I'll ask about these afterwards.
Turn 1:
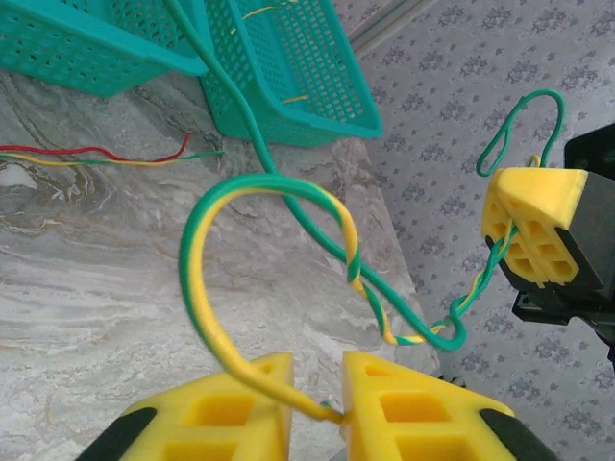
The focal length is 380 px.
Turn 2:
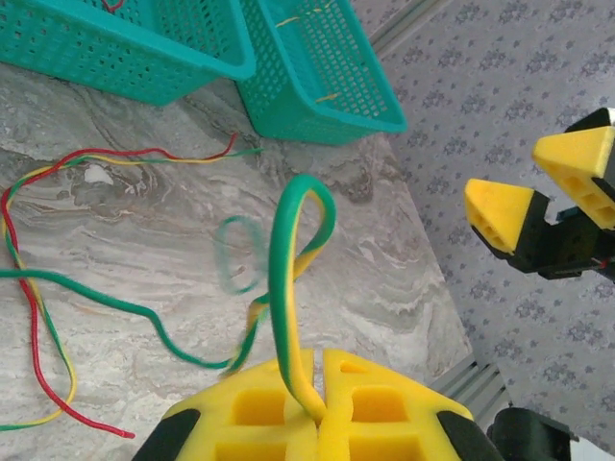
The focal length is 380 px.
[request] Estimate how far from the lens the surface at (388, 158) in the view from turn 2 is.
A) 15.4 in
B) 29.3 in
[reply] B)
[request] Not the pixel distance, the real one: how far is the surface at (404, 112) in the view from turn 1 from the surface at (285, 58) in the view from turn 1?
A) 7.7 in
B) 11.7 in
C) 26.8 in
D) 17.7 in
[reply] B)
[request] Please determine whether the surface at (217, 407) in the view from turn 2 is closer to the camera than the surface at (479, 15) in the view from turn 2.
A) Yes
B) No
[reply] A)
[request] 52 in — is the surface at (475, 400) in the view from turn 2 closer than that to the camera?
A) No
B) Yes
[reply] B)
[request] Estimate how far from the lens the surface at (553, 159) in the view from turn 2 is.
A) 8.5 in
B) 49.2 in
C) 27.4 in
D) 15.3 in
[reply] A)
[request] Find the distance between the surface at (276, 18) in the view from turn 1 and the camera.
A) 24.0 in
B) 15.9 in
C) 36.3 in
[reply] A)
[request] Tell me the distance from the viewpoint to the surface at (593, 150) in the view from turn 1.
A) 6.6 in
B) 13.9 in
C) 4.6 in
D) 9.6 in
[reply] D)
